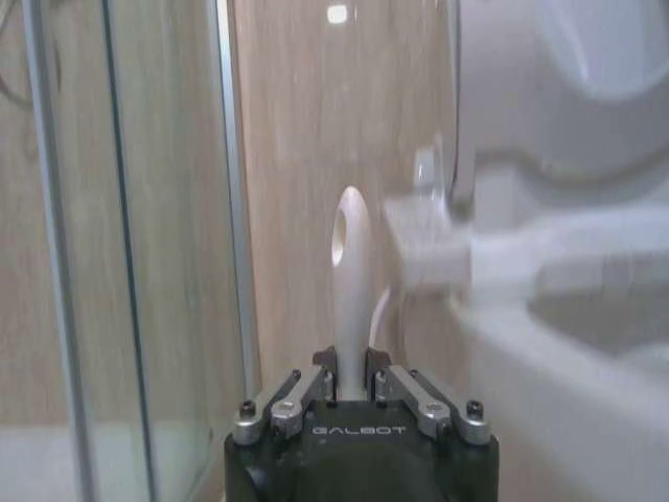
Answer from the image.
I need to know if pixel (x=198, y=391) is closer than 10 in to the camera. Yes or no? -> no
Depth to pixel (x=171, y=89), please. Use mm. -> 615 mm
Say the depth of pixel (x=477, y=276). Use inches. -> 14.7 in
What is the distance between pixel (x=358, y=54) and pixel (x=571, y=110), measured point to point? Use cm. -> 50.8 cm
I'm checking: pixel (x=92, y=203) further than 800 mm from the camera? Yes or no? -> no
